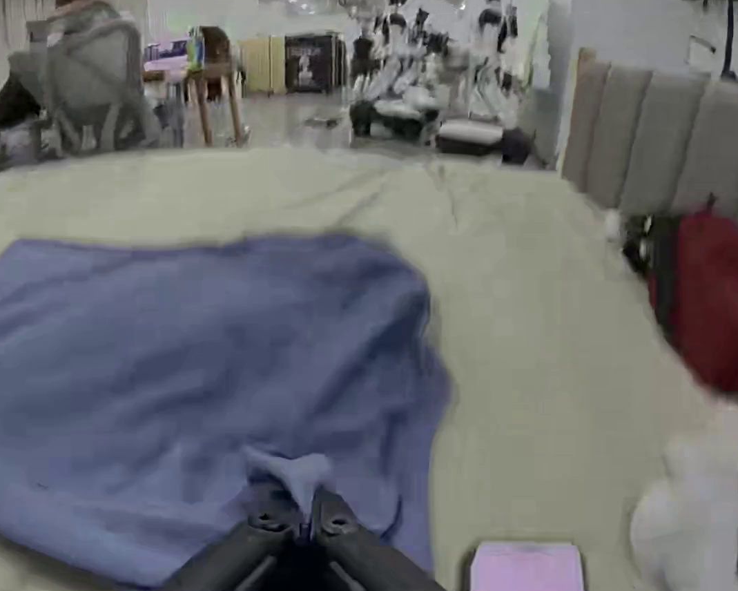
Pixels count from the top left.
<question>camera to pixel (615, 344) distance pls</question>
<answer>I'd say 0.384 m.</answer>
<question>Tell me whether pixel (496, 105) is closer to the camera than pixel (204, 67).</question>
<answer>No.</answer>
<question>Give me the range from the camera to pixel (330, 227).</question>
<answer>0.564 m.</answer>
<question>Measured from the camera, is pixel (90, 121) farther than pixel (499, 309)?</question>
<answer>Yes.</answer>
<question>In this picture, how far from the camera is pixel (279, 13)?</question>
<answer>Its depth is about 6.078 m.</answer>
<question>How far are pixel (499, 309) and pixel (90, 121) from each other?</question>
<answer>About 1.525 m, straight-line.</answer>
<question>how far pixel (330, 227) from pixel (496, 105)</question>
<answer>Around 2.710 m, point to point.</answer>
